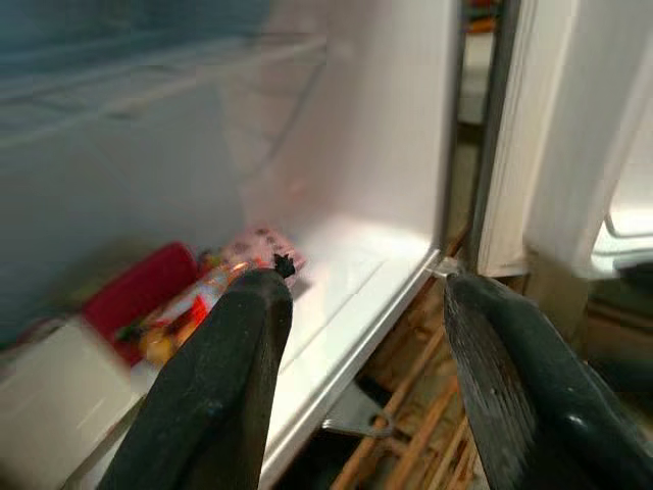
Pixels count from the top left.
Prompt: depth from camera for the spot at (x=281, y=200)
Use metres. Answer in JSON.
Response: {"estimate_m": 0.468}

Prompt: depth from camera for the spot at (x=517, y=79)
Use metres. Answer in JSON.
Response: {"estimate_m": 0.298}

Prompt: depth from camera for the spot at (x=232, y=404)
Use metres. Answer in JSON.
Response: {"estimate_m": 0.058}

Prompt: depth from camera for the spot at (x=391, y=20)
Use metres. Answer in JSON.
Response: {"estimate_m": 0.320}

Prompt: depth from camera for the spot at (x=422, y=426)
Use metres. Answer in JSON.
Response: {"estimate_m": 0.306}

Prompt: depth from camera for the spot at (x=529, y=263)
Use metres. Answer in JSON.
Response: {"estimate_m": 0.381}

